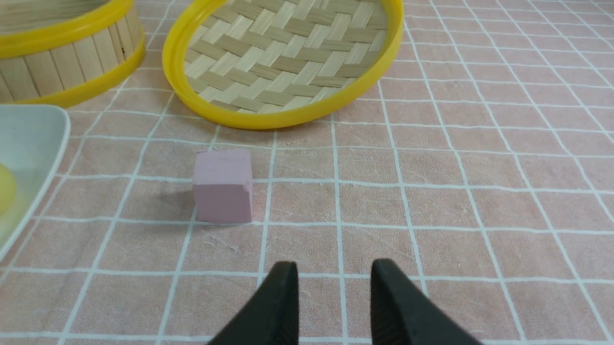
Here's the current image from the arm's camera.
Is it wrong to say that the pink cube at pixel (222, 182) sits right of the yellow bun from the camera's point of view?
No
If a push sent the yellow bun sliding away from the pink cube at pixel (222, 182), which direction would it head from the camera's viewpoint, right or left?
Left
